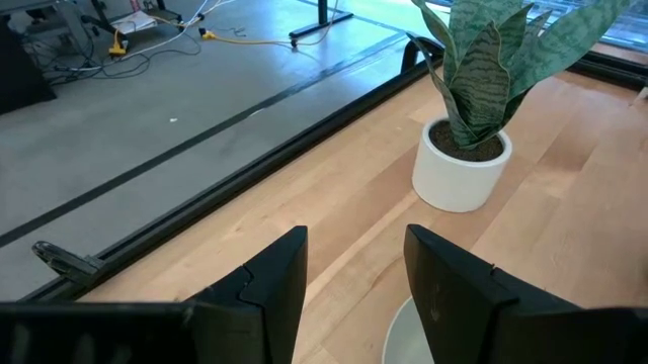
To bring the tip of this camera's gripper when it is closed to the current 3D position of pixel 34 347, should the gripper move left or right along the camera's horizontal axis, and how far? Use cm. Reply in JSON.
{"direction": "left", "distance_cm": 4.2}

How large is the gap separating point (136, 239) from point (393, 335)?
0.268m

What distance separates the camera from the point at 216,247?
34.4 centimetres

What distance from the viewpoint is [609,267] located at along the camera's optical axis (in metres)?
0.325

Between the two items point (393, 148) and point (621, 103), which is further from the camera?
point (621, 103)

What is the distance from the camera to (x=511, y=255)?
33.5cm

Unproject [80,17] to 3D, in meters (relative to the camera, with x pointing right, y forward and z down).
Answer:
(-2.006, 2.637, -1.365)

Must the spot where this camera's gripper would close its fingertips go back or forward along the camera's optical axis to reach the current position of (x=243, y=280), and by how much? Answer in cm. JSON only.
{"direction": "back", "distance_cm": 4.1}

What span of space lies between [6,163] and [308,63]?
6.663 ft

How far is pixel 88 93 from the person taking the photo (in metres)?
2.355

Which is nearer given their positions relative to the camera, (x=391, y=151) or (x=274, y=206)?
(x=274, y=206)

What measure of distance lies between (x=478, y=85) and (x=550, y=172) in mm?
243

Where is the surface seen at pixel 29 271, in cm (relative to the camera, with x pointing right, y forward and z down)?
(-124.4, 135.8, 36.1)

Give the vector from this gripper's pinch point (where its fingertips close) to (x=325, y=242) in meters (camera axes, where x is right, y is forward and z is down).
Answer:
(-0.012, 0.238, 0.041)

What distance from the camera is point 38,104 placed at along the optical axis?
7.437ft

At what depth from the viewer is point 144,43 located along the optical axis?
2.916 m

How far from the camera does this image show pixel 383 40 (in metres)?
2.928

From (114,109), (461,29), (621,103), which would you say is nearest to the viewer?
(461,29)

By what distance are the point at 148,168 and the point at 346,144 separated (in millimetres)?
1668

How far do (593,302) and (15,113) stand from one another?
3.069 metres

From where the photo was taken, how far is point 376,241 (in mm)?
349

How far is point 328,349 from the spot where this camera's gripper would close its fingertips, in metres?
0.201

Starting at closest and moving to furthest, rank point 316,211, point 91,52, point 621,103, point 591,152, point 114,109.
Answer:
1. point 316,211
2. point 591,152
3. point 621,103
4. point 114,109
5. point 91,52

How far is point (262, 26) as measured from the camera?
3.135 meters

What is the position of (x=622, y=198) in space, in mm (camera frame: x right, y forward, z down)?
(355, 390, 16)

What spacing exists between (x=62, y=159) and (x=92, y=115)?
1.429ft

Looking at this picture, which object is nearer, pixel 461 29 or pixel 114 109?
pixel 461 29
